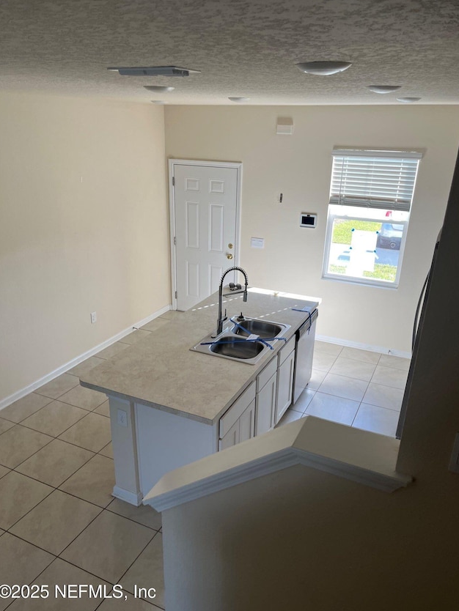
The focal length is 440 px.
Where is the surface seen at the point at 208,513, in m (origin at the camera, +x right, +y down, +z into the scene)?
(-0.07, 0.71, 1.49)

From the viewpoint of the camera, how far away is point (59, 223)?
432 centimetres

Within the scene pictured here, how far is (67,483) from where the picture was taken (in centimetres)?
320

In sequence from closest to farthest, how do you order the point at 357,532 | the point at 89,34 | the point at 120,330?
the point at 89,34 < the point at 357,532 < the point at 120,330

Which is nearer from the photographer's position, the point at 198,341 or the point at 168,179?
the point at 198,341

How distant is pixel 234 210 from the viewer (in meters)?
5.59

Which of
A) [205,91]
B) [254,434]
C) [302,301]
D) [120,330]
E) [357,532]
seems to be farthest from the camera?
[120,330]

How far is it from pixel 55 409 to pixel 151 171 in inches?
123

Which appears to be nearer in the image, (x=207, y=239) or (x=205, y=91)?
(x=205, y=91)

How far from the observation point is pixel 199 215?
19.1 feet

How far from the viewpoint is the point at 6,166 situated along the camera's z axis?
3713mm

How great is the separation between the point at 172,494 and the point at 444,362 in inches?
39.4

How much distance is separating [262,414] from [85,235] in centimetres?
271

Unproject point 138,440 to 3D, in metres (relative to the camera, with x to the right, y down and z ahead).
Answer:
(-0.60, 0.89, 2.88)

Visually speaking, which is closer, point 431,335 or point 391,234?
point 431,335

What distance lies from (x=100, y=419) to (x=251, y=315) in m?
1.65

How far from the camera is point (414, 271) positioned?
4897 millimetres

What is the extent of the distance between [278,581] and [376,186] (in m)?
4.33

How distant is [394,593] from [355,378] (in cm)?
365

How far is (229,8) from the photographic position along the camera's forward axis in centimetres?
76

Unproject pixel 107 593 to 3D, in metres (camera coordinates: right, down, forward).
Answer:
(-0.69, 1.62, 2.45)

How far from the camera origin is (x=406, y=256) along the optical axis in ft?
16.1

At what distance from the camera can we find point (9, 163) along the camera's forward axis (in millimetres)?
3726
